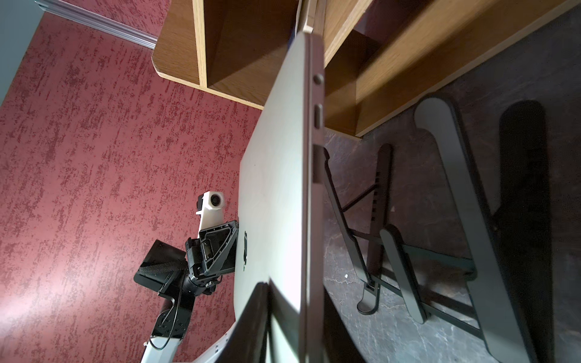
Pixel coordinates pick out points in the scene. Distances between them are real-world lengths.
Point column 457, row 86 and point column 57, row 197 sit about 40.4in from each other.
Point column 119, row 144 and point column 476, row 86 sit about 36.9in from each other.
Point column 508, row 306 and point column 116, row 171 sit about 36.5in from each other.
Checking point column 57, row 197 against point column 144, row 57, the farther from the camera turns out to be point column 144, row 57.
In camera coordinates, point column 119, row 144 has a depth of 27.9in.
Along the camera's viewing axis, point column 457, row 86 is 10.3in out.
The z-distance from the camera to point column 508, row 306 is 5.6in.
